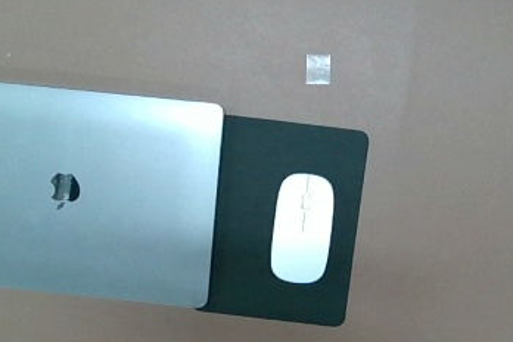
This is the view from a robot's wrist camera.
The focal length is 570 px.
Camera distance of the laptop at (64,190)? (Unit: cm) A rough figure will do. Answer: 58 centimeters.
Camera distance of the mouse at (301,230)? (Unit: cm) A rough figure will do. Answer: 59 centimeters.
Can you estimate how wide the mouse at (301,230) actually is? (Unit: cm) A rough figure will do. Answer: 6 centimeters.
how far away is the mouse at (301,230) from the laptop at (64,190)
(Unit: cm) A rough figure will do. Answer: 25 centimeters.
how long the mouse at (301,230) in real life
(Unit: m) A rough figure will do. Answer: 0.12 meters.
